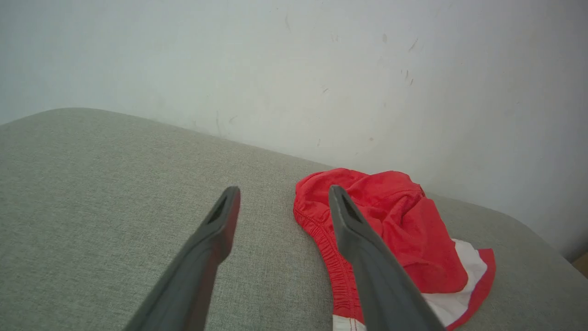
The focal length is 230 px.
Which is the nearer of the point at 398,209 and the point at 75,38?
the point at 398,209

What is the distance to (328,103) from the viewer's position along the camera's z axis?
1.778 ft

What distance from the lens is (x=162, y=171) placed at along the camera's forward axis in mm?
300

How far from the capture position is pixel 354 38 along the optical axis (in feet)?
1.526

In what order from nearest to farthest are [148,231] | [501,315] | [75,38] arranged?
[148,231] < [501,315] < [75,38]

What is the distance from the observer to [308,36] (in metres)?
0.467

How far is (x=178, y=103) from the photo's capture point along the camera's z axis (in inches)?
22.11

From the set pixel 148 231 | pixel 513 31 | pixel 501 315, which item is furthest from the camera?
pixel 513 31

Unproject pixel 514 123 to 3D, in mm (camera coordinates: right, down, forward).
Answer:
(559, -134, 542)

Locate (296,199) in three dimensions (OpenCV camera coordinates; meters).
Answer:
(0.003, 0.029, 0.281)

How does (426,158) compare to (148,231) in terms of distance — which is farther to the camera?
(426,158)

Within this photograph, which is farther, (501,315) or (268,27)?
(268,27)

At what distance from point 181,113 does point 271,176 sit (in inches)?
14.53

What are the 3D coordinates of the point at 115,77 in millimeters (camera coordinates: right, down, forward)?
(-435, -243, 533)

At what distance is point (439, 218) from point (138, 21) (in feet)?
2.224

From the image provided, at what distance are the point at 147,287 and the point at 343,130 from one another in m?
0.513

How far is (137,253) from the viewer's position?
199 millimetres

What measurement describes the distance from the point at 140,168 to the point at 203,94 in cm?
31.6

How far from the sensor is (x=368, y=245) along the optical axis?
0.242 feet

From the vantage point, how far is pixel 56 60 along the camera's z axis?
1.685 feet

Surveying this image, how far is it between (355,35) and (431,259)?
0.444 m

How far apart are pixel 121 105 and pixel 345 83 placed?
0.569 metres

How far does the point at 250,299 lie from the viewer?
0.193m
